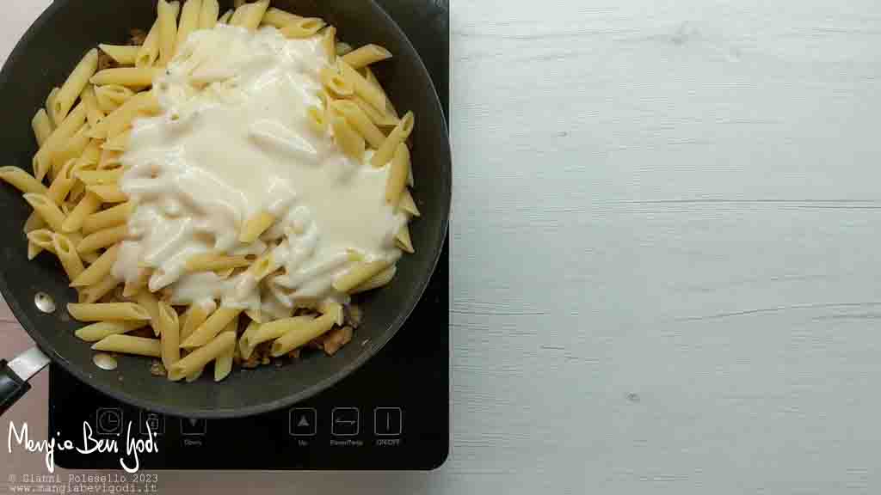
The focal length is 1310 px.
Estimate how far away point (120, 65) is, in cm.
86.2
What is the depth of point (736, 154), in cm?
95.2
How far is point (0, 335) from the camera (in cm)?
93.6
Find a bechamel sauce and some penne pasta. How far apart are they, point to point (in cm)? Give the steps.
Bechamel sauce: at (246, 175), depth ~ 81.3 cm
Penne pasta: at (107, 312), depth ~ 82.4 cm
Gap in the image plane ~ 12.3 cm
Depth gap = 82.4 - 81.3 = 1.1 cm
Straight-line distance = sqrt(gap in the image plane**2 + depth gap**2) = sqrt(12.3**2 + 1.1**2) = 12.3 cm
